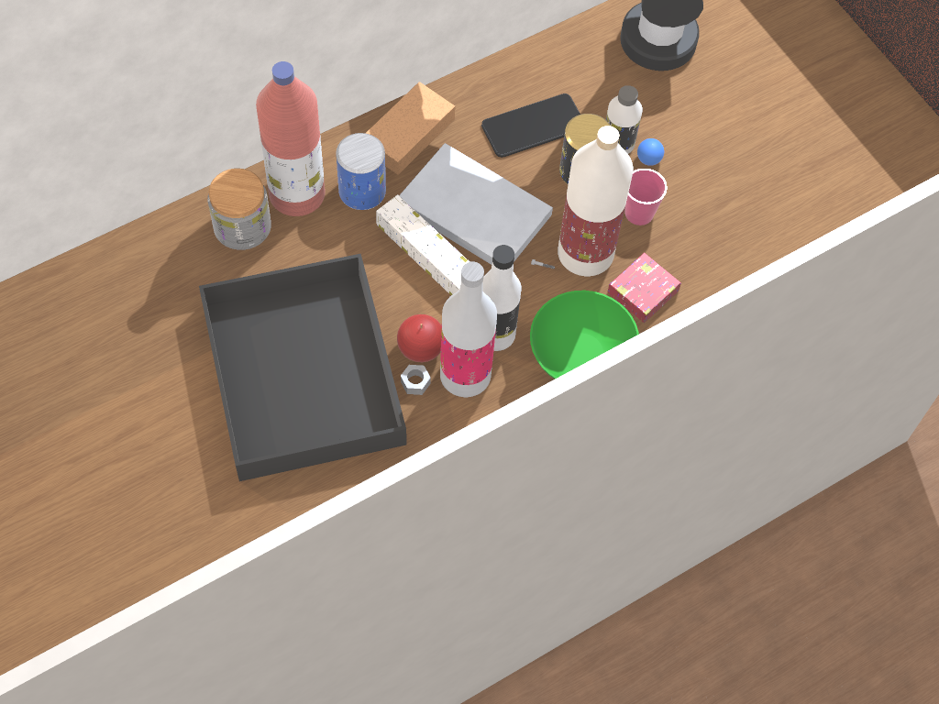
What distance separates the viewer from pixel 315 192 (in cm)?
242.0

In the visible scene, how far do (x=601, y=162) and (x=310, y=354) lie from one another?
0.519 meters

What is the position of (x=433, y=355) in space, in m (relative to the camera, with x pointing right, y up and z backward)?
(-0.053, -0.005, -2.306)

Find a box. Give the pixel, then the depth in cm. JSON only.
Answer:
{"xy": [644, 287], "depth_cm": 238.4}

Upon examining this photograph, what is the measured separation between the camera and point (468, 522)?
2.088 metres

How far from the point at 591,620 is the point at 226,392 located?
992mm

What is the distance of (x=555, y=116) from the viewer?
2.547 meters

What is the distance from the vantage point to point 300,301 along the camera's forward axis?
2380 millimetres

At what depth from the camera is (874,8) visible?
2604 millimetres

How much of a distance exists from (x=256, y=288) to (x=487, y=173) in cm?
41.0

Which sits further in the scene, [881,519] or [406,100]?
[881,519]

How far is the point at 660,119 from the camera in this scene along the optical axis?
2562 millimetres

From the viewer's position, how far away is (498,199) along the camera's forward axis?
2452 millimetres

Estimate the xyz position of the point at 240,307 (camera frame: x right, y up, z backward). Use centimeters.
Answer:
(-34.5, 6.7, -237.2)

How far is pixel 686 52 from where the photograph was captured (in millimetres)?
2586

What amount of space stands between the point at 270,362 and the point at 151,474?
0.241 m

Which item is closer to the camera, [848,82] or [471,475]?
[471,475]

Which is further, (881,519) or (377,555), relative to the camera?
(881,519)

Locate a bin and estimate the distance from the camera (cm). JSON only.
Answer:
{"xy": [302, 367], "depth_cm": 232.9}
